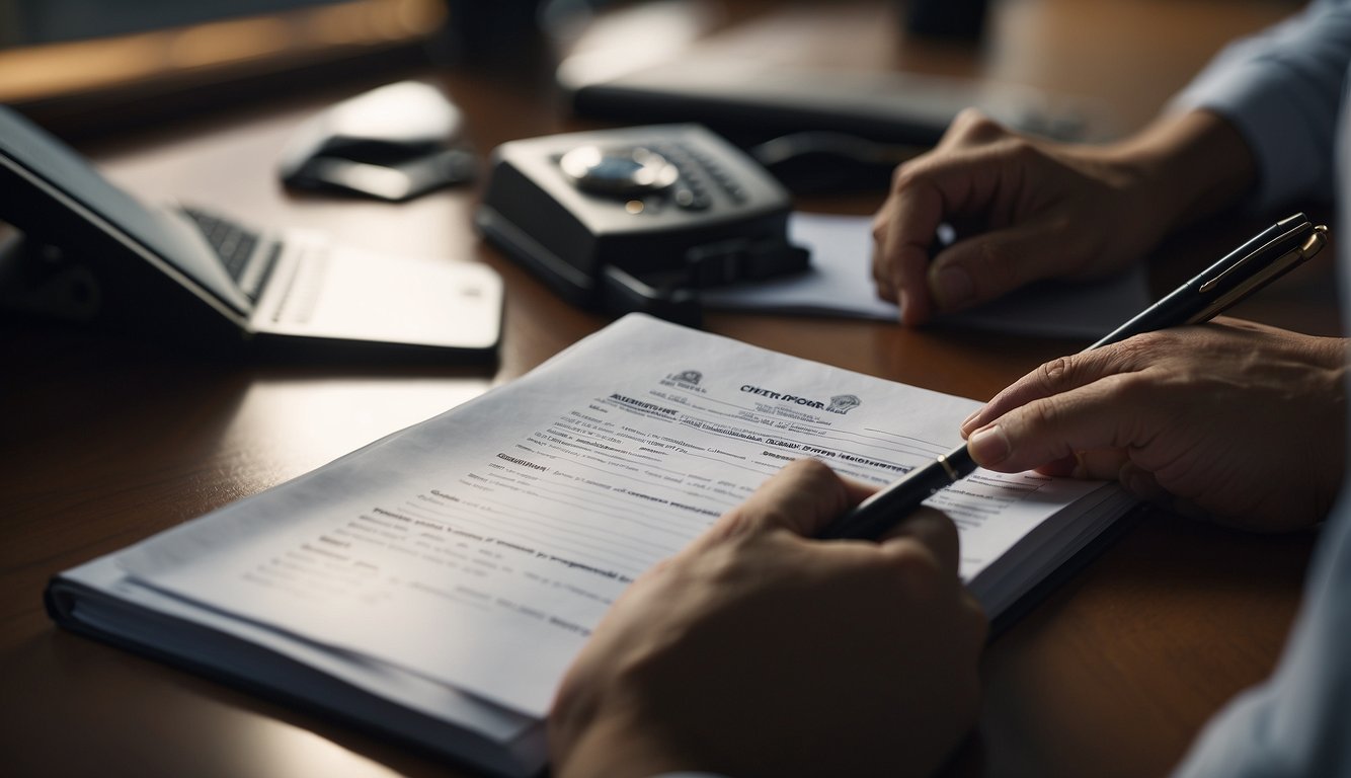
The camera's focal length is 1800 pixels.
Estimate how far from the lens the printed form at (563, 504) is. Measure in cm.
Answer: Roughly 43.7 cm from the viewpoint.
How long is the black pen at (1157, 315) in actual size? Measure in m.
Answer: It comes to about 0.156 m.
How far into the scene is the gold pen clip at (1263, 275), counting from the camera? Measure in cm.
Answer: I'd say 47.8 cm.
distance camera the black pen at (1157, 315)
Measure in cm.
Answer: Close to 48.3 cm.
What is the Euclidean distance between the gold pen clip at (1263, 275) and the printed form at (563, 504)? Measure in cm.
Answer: The distance is about 19.7 cm.
